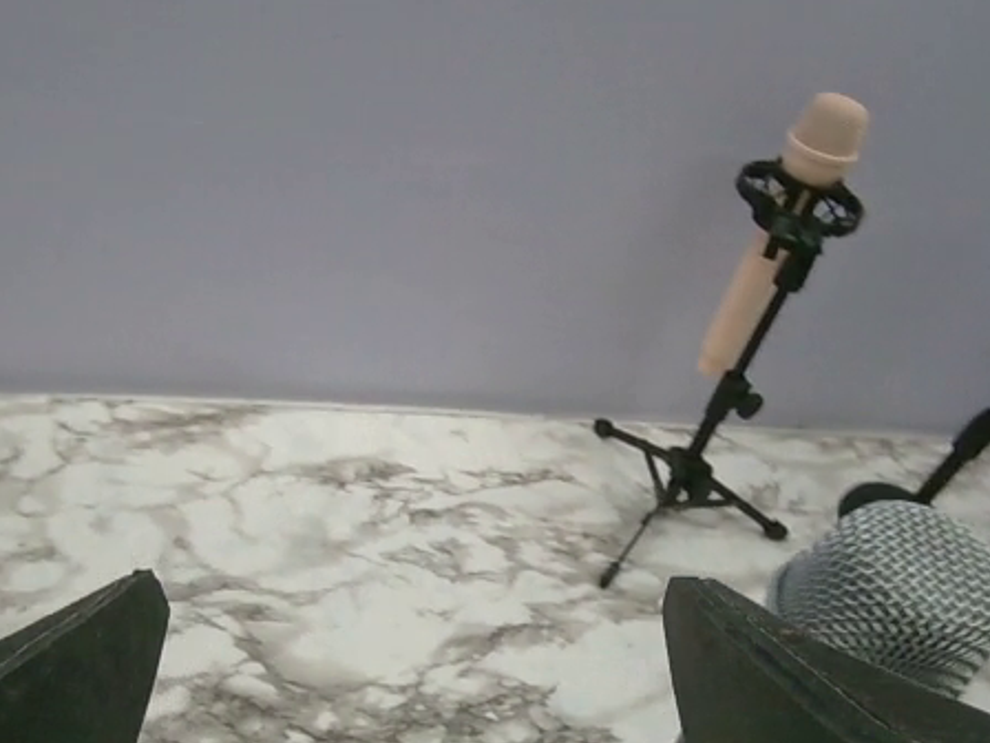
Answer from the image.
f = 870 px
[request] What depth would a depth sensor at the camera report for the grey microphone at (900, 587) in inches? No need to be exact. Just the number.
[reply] 7
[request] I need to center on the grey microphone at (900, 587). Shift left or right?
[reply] right
